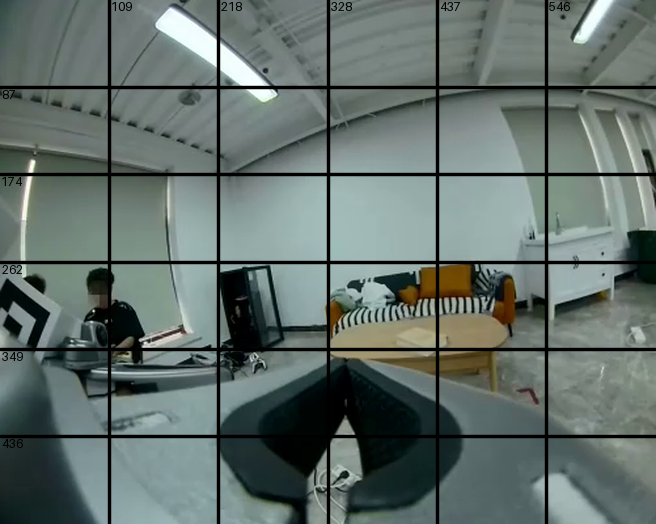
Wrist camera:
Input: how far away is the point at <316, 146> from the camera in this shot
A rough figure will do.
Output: 2.5 m
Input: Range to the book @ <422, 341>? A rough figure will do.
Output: 0.8 m
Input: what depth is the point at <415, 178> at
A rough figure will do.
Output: 2.0 m
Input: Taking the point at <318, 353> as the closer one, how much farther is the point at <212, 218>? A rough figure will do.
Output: 0.7 m
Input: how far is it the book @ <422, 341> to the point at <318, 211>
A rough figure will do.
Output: 2.1 m
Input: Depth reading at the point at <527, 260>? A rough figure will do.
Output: 1.5 m
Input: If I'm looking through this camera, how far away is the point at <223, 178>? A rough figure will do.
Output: 2.9 m
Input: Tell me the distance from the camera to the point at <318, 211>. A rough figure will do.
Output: 2.5 m
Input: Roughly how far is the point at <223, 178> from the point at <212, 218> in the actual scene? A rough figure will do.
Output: 0.7 m
